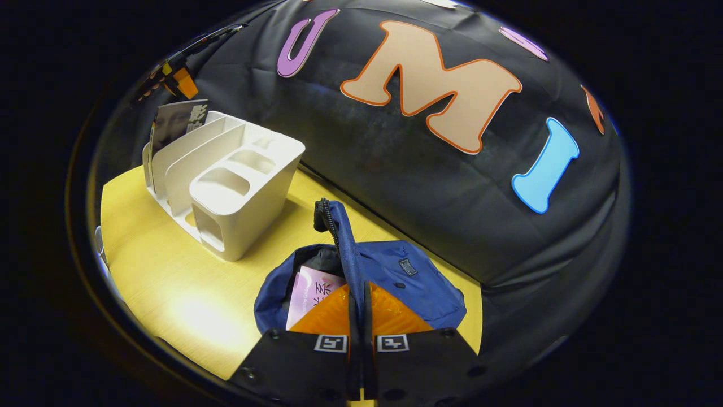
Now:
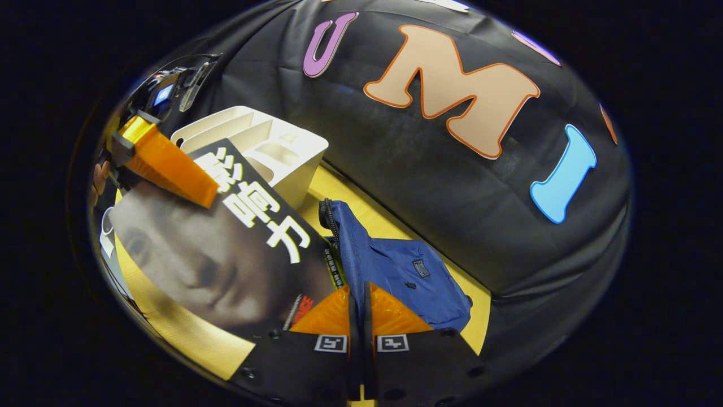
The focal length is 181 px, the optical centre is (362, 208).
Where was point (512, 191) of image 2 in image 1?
[493, 184]
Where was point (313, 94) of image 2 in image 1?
[287, 95]
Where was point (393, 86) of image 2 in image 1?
[371, 84]
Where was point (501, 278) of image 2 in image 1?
[489, 269]
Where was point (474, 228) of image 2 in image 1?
[458, 223]
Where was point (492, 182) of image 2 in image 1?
[473, 177]
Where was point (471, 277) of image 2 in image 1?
[459, 270]
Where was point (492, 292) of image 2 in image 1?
[481, 283]
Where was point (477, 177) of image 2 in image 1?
[458, 172]
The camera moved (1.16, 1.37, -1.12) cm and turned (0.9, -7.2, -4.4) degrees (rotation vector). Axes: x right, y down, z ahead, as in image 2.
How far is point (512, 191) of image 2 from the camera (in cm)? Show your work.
In image 1: (493, 184)
Lens distortion: too large to triangulate
Depth ≈ 34.2 cm
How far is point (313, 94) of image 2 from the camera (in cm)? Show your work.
In image 1: (287, 95)
Lens distortion: too large to triangulate
Depth ≈ 45.0 cm
